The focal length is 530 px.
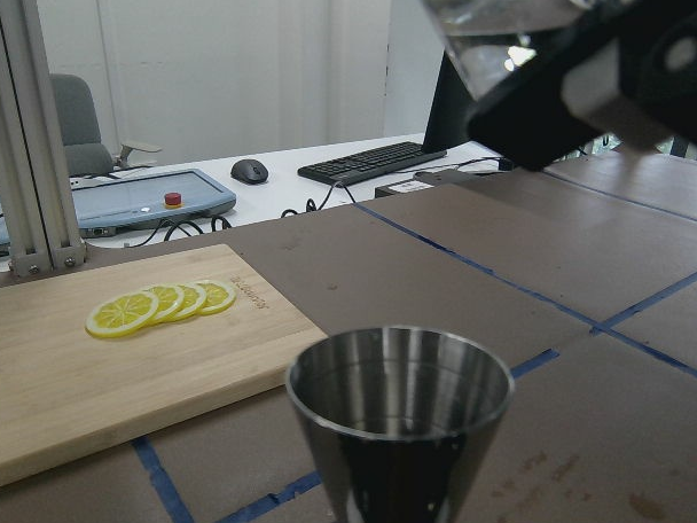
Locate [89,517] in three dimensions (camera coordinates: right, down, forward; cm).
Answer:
(-14.4, 14.2, 29.4)

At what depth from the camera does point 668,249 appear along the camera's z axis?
67.7 cm

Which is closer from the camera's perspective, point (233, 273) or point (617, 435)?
point (617, 435)

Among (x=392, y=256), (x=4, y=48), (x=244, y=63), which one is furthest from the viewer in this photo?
(x=244, y=63)

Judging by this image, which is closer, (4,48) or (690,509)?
(690,509)

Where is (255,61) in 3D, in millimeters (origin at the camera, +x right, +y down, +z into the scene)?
(-459, -983, 2632)

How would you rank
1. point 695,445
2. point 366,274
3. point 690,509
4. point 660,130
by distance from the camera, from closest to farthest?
point 660,130 → point 690,509 → point 695,445 → point 366,274

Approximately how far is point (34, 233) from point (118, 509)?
1.090 feet

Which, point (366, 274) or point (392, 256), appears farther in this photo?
point (392, 256)

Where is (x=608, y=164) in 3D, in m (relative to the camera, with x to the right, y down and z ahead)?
(0.516, -0.193, 1.060)

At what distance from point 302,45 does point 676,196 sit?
2.110 metres

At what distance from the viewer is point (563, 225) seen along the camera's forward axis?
0.741 m

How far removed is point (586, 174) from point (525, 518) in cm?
81.8

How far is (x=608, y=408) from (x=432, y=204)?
1.500 ft

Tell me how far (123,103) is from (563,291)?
226.8cm

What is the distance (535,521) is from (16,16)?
0.553 metres

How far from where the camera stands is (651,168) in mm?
1054

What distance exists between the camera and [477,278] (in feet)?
1.911

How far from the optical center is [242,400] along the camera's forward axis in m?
0.387

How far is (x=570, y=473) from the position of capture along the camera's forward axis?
0.335 m

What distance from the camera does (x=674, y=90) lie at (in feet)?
0.247

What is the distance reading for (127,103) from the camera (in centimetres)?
234.7

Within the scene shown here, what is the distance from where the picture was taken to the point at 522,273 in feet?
1.954
